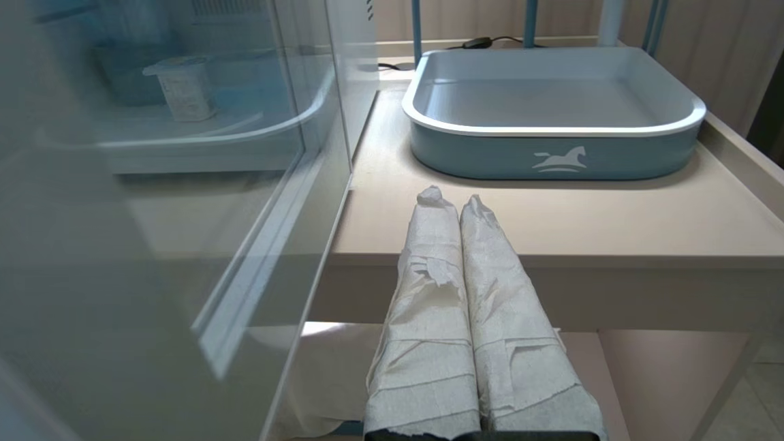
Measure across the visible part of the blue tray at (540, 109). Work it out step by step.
Physical size: about 34.2 cm
Endpoints: (403, 109), (706, 109)
Apparent size = 706 - 403 = 303 px
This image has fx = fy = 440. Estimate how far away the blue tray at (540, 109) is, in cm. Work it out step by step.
Distance from the camera = focal length * physical size / apparent size = 440 * 34.2 / 303 = 49.7 cm
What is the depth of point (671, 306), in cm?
43.2
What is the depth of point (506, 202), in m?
0.465
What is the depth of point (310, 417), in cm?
74.5
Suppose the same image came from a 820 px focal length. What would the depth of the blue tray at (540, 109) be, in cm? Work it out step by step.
Distance from the camera = focal length * physical size / apparent size = 820 * 34.2 / 303 = 92.6 cm
